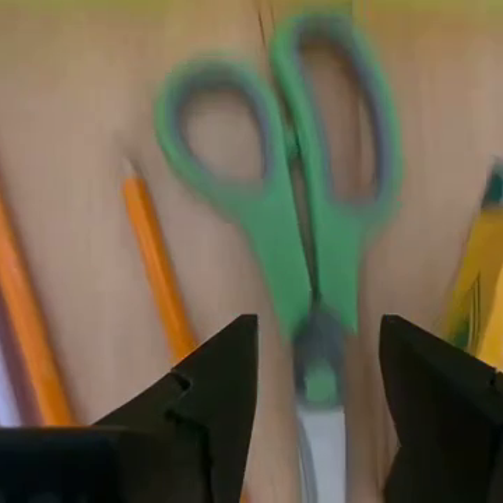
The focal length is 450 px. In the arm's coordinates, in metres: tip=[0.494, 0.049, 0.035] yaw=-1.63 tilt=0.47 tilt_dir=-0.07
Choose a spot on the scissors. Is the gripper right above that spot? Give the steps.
Scissors: at (315, 292)
Spot straight below the gripper: (316, 325)
Error right in the picture ≈ -0.001 m
Error up in the picture ≈ 0.010 m
Picture right, in the arm's axes = (cos(yaw), sin(yaw)) = (cos(-1.63), sin(-1.63)) = (-0.059, -0.998)
Picture up, in the arm's axes = (-sin(yaw), cos(yaw)) = (0.998, -0.059)
Move = error right × picture right + error up × picture up = -0.001 × (-0.059, -0.998) + 0.010 × (0.998, -0.059) = (0.010, 0.000) m
Target = tip + move = (0.494, 0.049) + (0.010, 0.000) = (0.504, 0.049) m
Length of the move = √(0.010² + 0.000²) = 0.010 m
Lined up (within 0.02 m)? 0.010 < 0.02, so yes
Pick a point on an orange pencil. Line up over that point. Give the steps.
Orange pencil: at (25, 316)
Spot straight below the gripper: (316, 325)
Error right in the picture ≈ -0.090 m
Error up in the picture ≈ 0.003 m
Picture right, in the arm's axes = (cos(yaw), sin(yaw)) = (cos(-1.63), sin(-1.63)) = (-0.059, -0.998)
Picture up, in the arm's axes = (-sin(yaw), cos(yaw)) = (0.998, -0.059)
Move = error right × picture right + error up × picture up = -0.090 × (-0.059, -0.998) + 0.003 × (0.998, -0.059) = (0.008, 0.090) m
Target = tip + move = (0.494, 0.049) + (0.008, 0.090) = (0.502, 0.139) m
Length of the move = √(0.008² + 0.090²) = 0.090 m
Lined up to begin with (within 0.02 m)? 0.090 ≥ 0.02, so no
